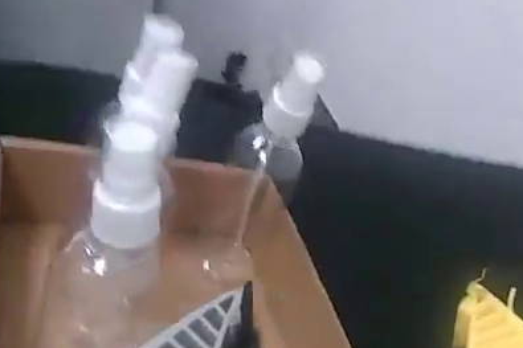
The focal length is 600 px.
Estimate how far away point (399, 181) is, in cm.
55.7
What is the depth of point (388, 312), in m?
0.409
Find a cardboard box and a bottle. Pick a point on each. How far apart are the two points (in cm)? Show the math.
Cardboard box: at (40, 189), depth ≈ 32.5 cm
Bottle: at (102, 275), depth ≈ 22.6 cm
Gap in the image plane ≈ 7.5 cm
Depth gap = 32.5 − 22.6 = 9.9 cm
Straight-line distance = √(gap in the image plane² + depth gap²) = √(7.5² + 9.9²) = 12.4 cm
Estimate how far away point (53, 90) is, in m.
0.459
